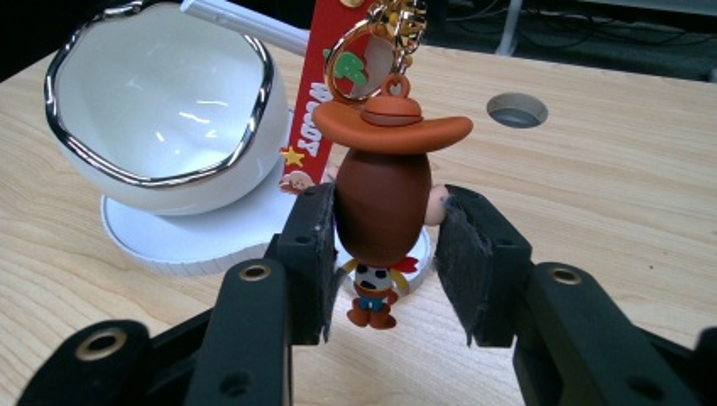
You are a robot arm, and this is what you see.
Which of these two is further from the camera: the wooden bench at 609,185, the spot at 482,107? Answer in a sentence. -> Comparing the wooden bench at 609,185 with the spot at 482,107, the object at greater depth is the spot at 482,107.
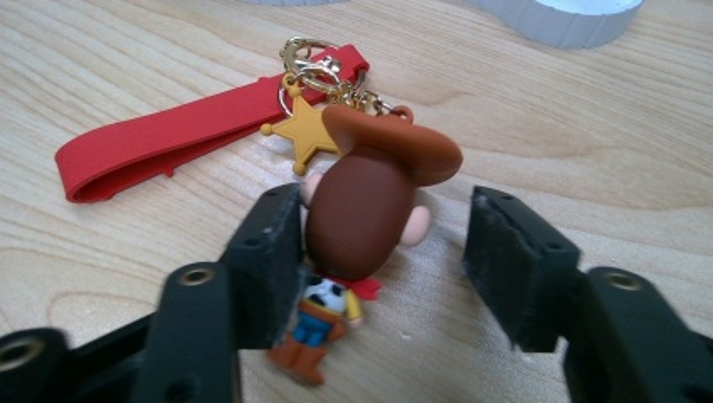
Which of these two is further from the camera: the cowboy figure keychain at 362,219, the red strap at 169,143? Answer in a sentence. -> Comparing the cowboy figure keychain at 362,219 with the red strap at 169,143, the object at greater depth is the red strap.
